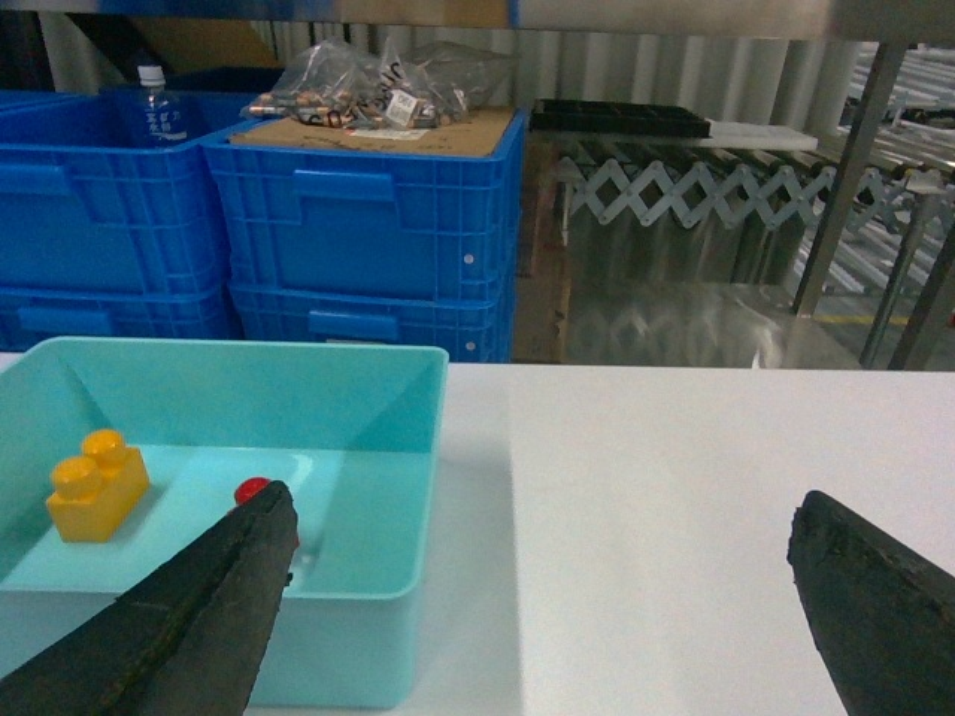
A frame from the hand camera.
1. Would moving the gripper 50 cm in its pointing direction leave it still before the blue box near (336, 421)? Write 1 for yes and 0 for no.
0
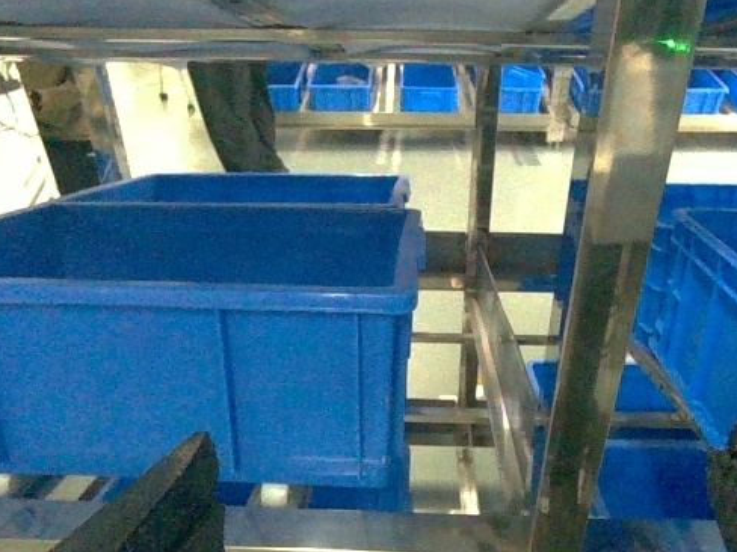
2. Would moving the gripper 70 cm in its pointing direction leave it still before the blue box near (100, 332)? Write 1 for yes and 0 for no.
0
